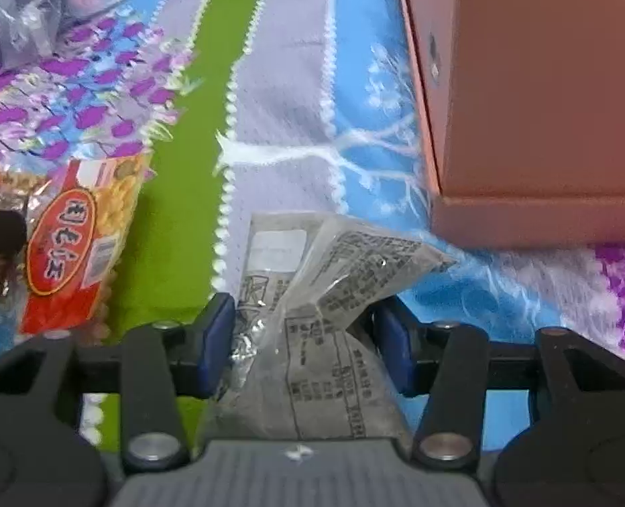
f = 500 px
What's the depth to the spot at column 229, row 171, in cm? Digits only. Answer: 24.9
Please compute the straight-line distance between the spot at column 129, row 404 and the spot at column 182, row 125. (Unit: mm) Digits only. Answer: 231
